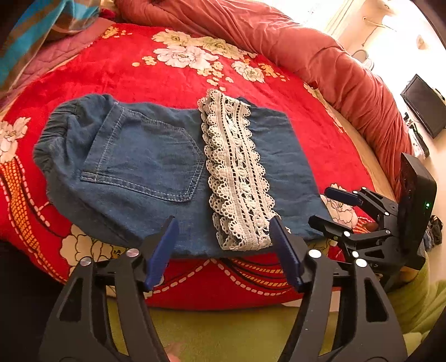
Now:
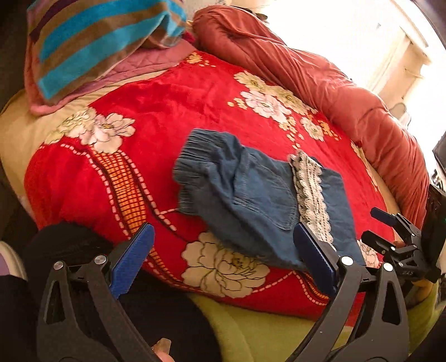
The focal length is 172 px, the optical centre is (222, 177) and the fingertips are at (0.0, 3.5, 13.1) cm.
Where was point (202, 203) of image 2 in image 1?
[53, 189]
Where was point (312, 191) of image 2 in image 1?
[228, 139]
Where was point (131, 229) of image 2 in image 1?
[22, 233]
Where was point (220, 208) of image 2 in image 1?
[65, 192]
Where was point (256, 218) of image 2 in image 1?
[109, 195]
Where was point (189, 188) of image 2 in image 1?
[45, 175]
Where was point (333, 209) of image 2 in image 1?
[274, 158]
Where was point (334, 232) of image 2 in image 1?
[278, 190]
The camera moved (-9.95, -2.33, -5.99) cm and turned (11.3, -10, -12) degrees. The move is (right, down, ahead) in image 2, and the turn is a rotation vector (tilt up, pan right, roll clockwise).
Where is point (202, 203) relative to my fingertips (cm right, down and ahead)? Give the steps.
In image 1: (53, 189)
Lens distortion: too large to triangulate
Depth by eye ≈ 16.6 cm
Right of the camera = (x - centre x) · depth / focal length = (202 - 222) · 16.6 / 172 = -1.9 cm
Down from the camera = (y - centre y) · depth / focal length = (203 - 177) · 16.6 / 172 = 2.5 cm
From the fingertips = (right, down, depth) - fingertips = (-1.9, 2.5, 16.6) - (0.0, 3.5, 13.1) = (-1.9, -1.0, 3.5) cm
Between the fingers? no
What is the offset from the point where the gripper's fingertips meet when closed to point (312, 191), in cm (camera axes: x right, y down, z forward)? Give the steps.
In image 1: (228, 139)
Lens distortion: too large to triangulate
Depth by eye ≈ 25.0 cm
Right of the camera ≈ 14.4 cm
Down from the camera ≈ 2.3 cm
From the fingertips = (right, down, depth) - fingertips = (14.4, 2.3, 25.0) - (0.0, 3.5, 13.1) = (14.4, -1.2, 11.9) cm
Between the fingers? no
